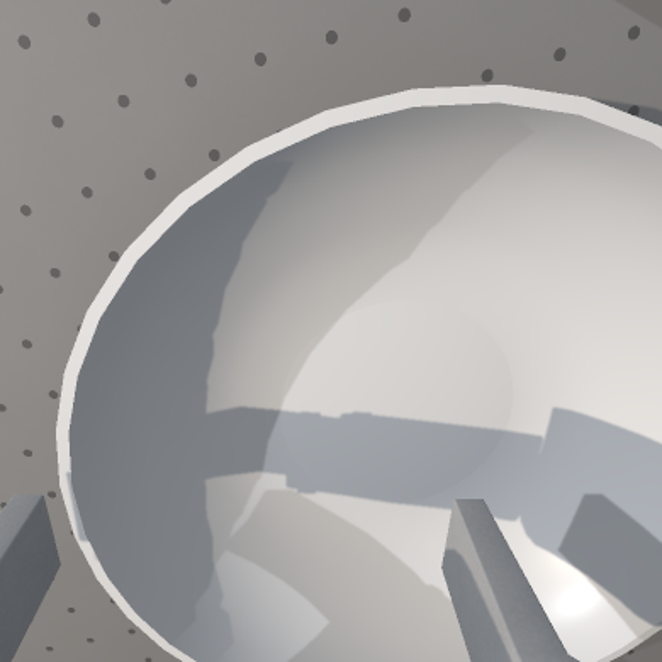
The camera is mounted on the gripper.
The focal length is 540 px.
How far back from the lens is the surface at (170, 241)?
It's 0.116m away.
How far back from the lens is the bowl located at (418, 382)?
It's 0.175m away.
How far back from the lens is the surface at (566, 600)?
It's 0.181m away.
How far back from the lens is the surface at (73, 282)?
It's 0.158m away.
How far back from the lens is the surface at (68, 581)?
It's 0.199m away.
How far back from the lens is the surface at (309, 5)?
It's 0.138m away.
